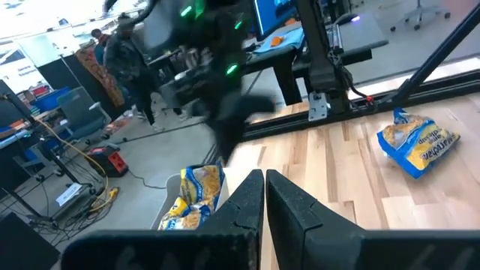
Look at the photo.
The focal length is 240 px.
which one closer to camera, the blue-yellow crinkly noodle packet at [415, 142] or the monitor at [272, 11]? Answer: the blue-yellow crinkly noodle packet
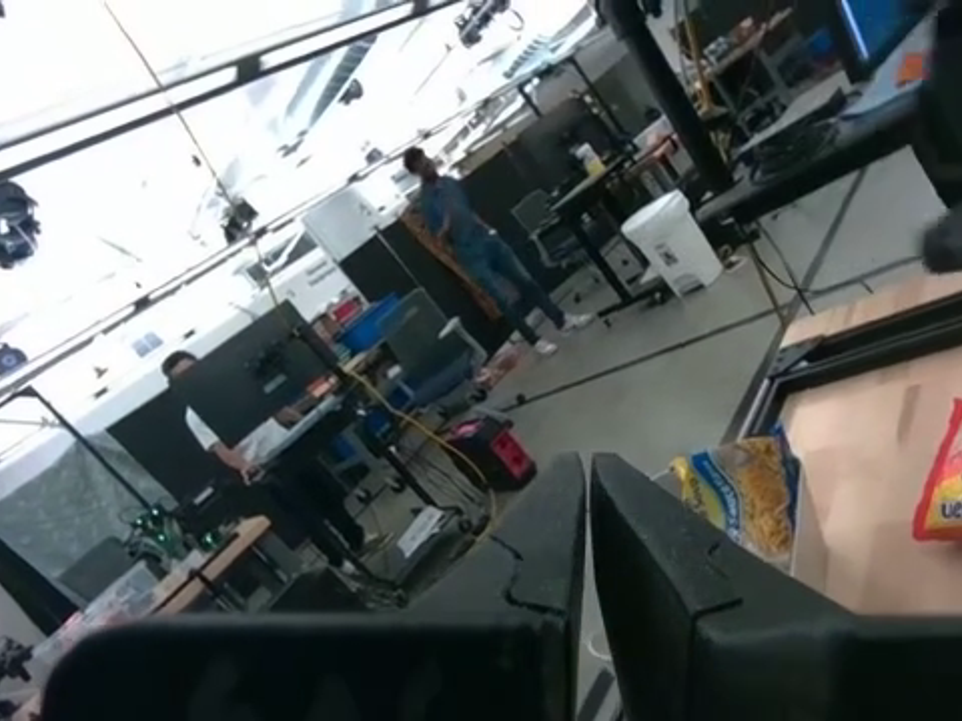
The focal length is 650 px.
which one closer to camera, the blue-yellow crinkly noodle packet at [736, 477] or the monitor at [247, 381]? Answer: the blue-yellow crinkly noodle packet
